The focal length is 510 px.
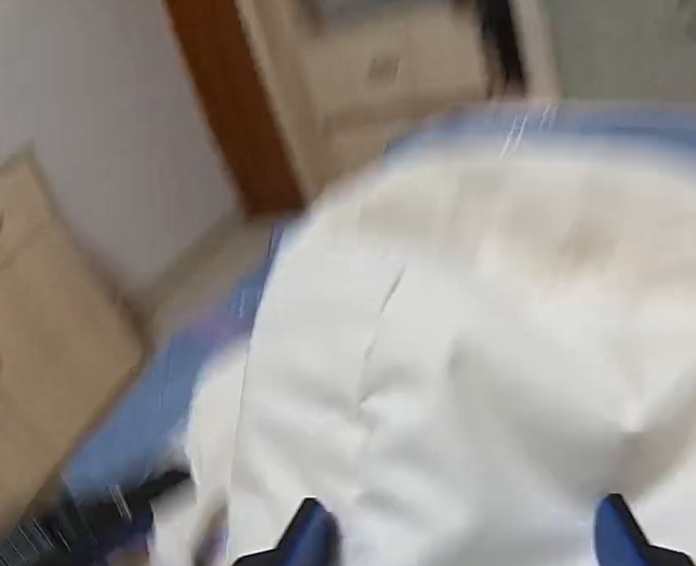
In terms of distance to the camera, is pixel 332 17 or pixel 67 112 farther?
pixel 67 112

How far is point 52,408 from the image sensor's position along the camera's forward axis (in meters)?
1.284

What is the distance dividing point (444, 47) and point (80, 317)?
1160 mm

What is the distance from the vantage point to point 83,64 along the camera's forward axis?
1.662 metres

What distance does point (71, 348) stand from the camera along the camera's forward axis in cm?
132.5

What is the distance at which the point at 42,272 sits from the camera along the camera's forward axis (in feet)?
4.065

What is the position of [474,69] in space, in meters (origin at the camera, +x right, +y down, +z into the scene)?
(0.236, -0.449, 0.980)

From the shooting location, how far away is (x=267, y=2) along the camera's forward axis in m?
1.089

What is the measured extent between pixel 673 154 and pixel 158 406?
1.975 ft

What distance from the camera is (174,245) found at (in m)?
2.085

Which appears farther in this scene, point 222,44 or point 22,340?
point 222,44

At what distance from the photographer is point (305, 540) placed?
10.3cm

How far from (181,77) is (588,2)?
1746 millimetres

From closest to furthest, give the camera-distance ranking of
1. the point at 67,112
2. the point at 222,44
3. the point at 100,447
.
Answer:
1. the point at 100,447
2. the point at 67,112
3. the point at 222,44

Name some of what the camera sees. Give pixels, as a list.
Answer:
- folded hood [554,365]

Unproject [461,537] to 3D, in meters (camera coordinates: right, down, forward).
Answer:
(0.025, 0.058, 0.106)

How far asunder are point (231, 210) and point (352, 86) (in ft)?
4.183

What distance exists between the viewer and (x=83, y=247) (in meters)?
1.758
